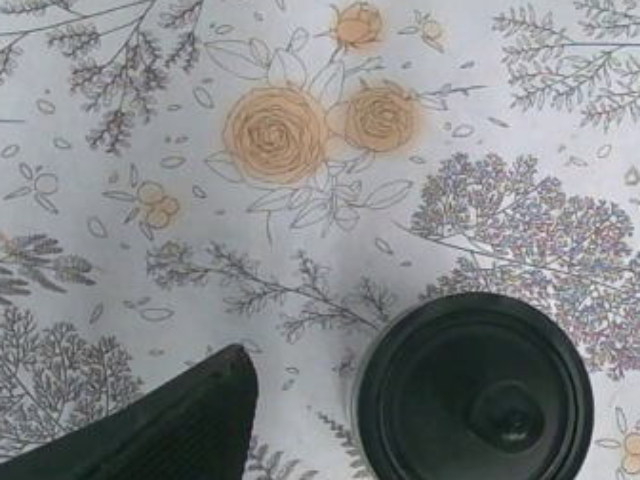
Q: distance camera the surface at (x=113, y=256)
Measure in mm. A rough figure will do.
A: 322
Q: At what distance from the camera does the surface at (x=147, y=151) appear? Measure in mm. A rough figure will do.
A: 328
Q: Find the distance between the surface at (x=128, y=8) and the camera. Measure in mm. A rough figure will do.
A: 336
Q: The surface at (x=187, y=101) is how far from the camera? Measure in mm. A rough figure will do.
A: 330
